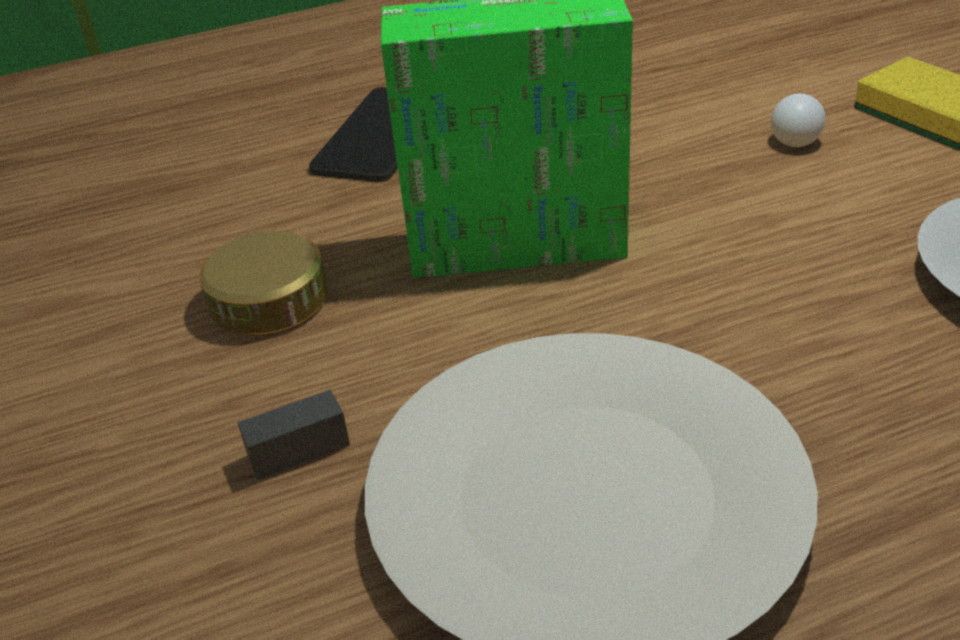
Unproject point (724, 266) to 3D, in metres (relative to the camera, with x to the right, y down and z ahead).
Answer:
(0.174, -0.038, 0.734)

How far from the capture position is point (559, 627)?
1.626 feet

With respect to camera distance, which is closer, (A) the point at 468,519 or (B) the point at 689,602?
(B) the point at 689,602

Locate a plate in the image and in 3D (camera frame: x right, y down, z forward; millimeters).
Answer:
(590, 494), at (61, 96, 570)

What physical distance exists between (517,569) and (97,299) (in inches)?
15.74

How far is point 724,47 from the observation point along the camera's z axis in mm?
1017

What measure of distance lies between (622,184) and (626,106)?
0.193 feet

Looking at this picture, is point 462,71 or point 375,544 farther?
point 462,71

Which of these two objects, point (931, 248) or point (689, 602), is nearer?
point (689, 602)

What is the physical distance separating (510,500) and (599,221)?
9.48 inches

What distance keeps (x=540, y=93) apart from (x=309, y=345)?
22.6 cm

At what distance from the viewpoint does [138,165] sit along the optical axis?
2.992 ft

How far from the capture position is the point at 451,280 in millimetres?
744

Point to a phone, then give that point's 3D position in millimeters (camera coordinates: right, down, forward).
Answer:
(361, 144), at (-103, -152, 896)

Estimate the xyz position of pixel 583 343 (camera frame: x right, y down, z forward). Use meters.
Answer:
(0.065, 0.015, 0.651)

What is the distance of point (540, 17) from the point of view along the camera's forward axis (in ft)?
2.136

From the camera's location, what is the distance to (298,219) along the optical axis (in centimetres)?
82.3

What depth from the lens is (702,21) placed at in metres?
1.069

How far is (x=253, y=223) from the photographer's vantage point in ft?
2.701
